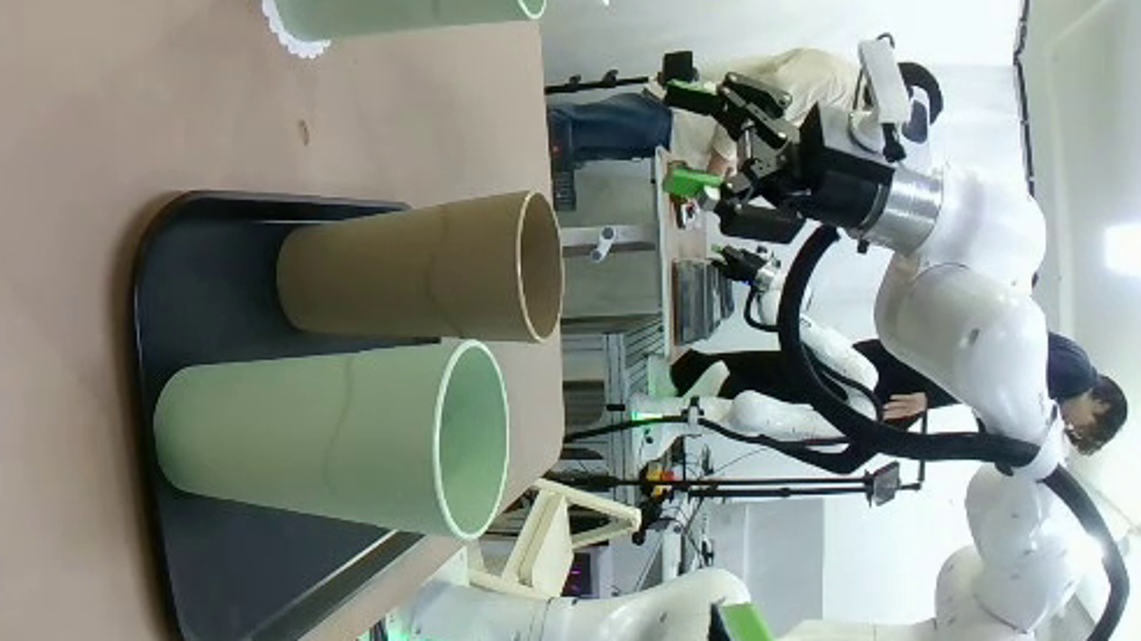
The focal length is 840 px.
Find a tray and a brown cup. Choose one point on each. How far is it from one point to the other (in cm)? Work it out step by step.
Tray: at (170, 361), depth ≈ 39.4 cm
Brown cup: at (428, 265), depth ≈ 43.1 cm
Offset in the image plane ≈ 13.4 cm
Depth offset = 43.1 - 39.4 = 3.7 cm
Straight-line distance = sqrt(offset in the image plane^2 + depth offset^2) = sqrt(13.4^2 + 3.7^2) = 13.9 cm
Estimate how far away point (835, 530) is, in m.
2.911
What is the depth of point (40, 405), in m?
0.314
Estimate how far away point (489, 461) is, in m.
0.384
